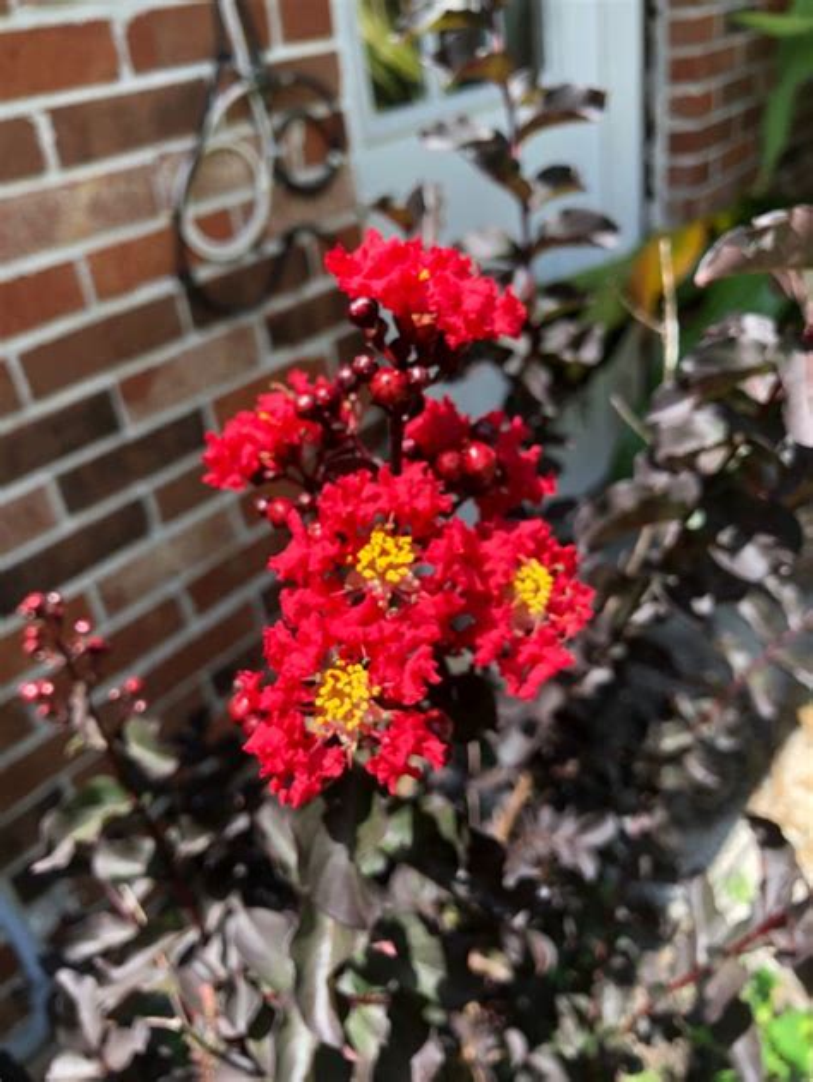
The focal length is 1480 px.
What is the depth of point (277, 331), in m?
0.536
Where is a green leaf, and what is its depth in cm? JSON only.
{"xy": [319, 971], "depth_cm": 36.9}
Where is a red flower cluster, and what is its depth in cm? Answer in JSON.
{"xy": [397, 537], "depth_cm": 34.4}
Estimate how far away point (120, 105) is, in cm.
45.7
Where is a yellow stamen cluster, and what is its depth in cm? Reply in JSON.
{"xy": [343, 697], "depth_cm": 33.3}
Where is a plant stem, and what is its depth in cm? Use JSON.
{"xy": [134, 796], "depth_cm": 41.6}
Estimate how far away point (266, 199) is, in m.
0.514
